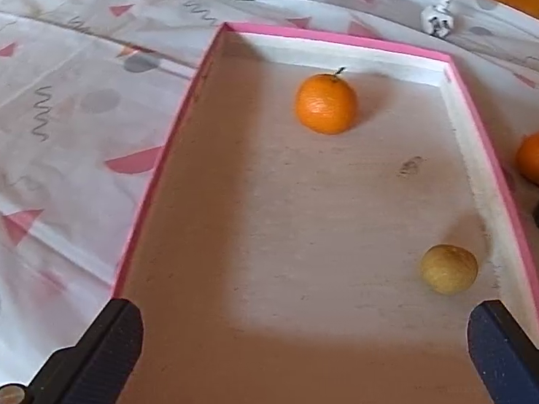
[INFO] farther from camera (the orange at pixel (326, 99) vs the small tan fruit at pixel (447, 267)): The orange.
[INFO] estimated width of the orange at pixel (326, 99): 0.038 metres.
